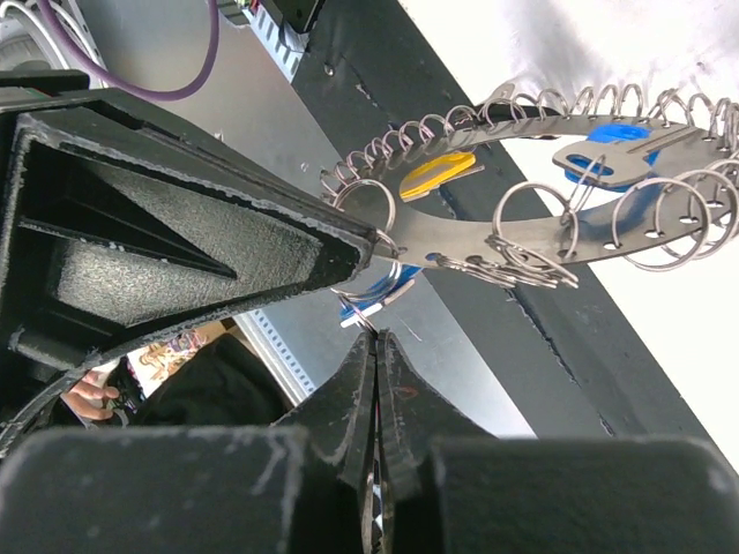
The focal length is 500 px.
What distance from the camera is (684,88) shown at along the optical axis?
0.677ft

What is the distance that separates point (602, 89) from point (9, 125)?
230 mm

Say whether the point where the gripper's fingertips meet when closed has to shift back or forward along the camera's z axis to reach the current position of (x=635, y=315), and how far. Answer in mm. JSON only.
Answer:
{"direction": "forward", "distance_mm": 124}

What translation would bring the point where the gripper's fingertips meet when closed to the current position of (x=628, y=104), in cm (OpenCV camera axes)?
(11.6, -9.8, 7.6)

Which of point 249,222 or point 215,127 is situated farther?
point 215,127

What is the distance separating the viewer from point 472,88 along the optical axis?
0.920 ft

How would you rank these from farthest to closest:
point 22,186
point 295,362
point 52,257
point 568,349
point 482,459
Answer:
point 295,362 → point 568,349 → point 52,257 → point 22,186 → point 482,459

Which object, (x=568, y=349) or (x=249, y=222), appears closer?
(x=249, y=222)

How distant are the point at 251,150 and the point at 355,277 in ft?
1.270

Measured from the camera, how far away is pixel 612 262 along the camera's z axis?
0.268m

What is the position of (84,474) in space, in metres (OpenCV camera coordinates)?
(-0.018, 0.013, 0.032)

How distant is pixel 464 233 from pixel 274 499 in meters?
0.117

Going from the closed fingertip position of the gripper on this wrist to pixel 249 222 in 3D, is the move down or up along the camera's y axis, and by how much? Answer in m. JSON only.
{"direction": "up", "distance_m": 0.033}

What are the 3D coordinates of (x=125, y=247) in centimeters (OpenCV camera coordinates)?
(-6.1, -0.7, 12.5)

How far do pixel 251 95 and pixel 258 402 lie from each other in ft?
2.050

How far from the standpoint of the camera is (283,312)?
24.27 inches

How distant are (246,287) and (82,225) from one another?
4.2 cm

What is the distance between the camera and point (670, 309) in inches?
10.13

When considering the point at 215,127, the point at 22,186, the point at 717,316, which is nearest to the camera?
the point at 22,186

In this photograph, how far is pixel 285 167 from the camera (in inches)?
17.96

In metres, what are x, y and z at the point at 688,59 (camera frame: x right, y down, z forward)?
(0.131, -0.090, 0.201)

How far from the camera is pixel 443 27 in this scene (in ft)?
0.899

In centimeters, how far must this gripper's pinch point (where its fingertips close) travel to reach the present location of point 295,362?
54.2

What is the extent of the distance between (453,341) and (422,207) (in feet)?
0.382

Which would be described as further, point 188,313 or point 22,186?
point 188,313

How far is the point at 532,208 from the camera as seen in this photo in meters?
0.289

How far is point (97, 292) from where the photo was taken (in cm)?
13.7
